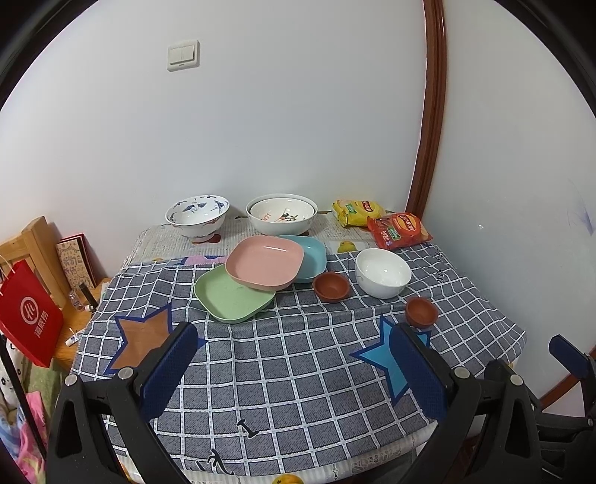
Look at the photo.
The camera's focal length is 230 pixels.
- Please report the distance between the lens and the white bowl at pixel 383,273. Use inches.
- around 19.1 inches
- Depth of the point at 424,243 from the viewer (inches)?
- around 24.6 inches
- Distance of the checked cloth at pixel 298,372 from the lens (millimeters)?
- around 319 millimeters
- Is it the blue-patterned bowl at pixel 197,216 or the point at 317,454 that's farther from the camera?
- the blue-patterned bowl at pixel 197,216
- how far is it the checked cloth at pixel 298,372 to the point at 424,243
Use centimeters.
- around 54.4 centimeters
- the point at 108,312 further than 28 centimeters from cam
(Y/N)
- Y
